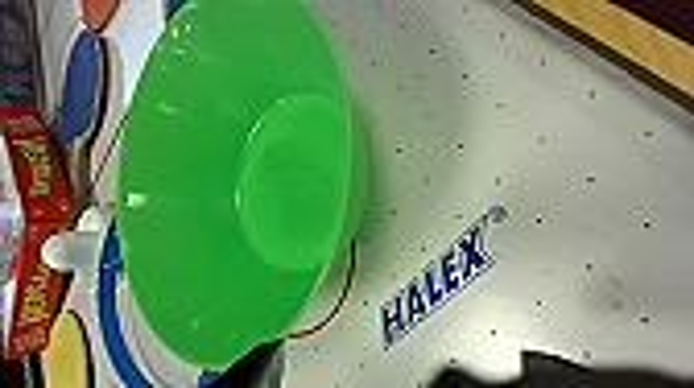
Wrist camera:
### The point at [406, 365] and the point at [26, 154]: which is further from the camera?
point at [26, 154]

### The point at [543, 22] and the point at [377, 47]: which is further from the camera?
point at [377, 47]

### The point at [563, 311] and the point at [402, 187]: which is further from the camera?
point at [402, 187]

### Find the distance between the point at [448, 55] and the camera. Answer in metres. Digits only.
0.195

